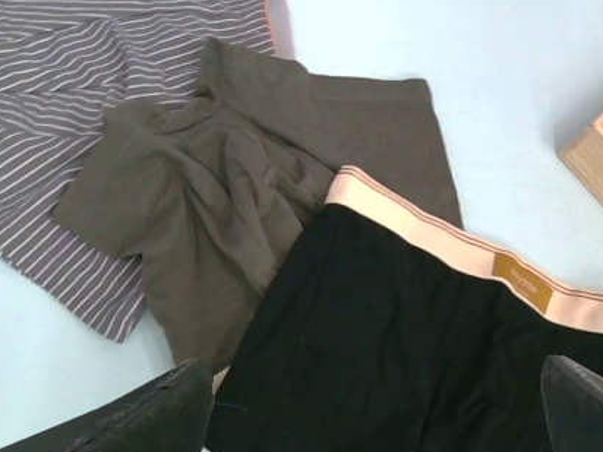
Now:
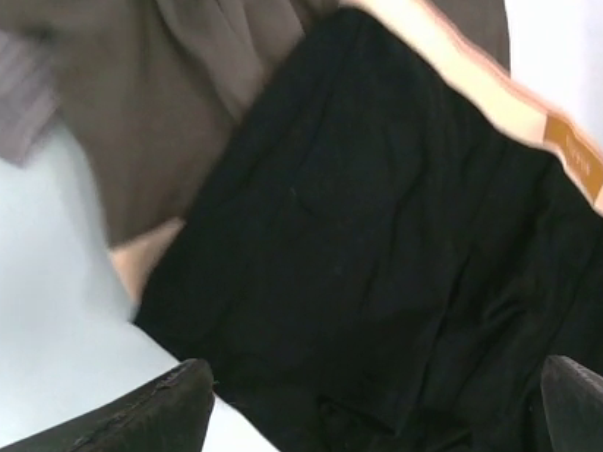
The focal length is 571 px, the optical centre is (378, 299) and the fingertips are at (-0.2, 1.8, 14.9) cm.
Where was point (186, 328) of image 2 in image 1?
[235, 444]
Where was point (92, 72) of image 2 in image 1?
[167, 275]
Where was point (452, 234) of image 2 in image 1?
[426, 355]
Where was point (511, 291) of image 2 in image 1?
[478, 392]
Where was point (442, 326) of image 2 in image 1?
[426, 425]
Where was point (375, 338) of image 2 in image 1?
[375, 439]
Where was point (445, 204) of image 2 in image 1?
[416, 334]
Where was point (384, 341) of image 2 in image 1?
[381, 440]
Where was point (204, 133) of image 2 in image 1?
[240, 308]
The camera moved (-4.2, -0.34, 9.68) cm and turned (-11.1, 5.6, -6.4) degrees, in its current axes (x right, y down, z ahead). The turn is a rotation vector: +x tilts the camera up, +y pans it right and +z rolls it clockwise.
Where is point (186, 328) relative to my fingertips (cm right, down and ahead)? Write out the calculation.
In image 1: (235, 444)
Lens distortion: small, but the parallax is too slight for a reliable depth
Estimated depth: about 23.9 cm
Right of the camera = (x - centre x) * depth / focal length = (186 - 378) * 23.9 / 571 = -8.0 cm
Down from the camera = (y - centre y) * depth / focal length = (328 - 299) * 23.9 / 571 = 1.2 cm
From the fingertips = (right, down, depth) - fingertips = (-8.0, 1.2, 23.9) - (-0.2, 1.8, 14.9) = (-7.8, -0.6, 9.0) cm
Between the fingers? no
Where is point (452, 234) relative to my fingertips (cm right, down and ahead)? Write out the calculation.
In image 1: (426, 355)
Lens distortion: small
Corrected for the turn = (426, 355) rotated by (11.1, -5.6, 6.4) degrees = (370, 246)
Shift in x = 370 - 452 = -82 px
Pixels from centre = 370 - 378 = -8 px
Depth = (focal length * move right - pixels from centre * move ahead) / shift = (571 * (-4.2) - (-8) * 9.68) / (-82) = (-2398.2 - (-77.44)) / (-82) = -2320.76 / (-82) = 28.3 cm
Right of the camera = (x - centre x) * depth / focal length = (452 - 378) * 28.3 / 571 = 3.7 cm
Down from the camera = (y - centre y) * depth / focal length = (234 - 299) * 28.3 / 571 = -3.2 cm
From the fingertips = (right, down, depth) - fingertips = (3.7, -3.2, 28.3) - (-0.2, 1.8, 14.9) = (3.9, -5.0, 13.4) cm
Between the fingers? no
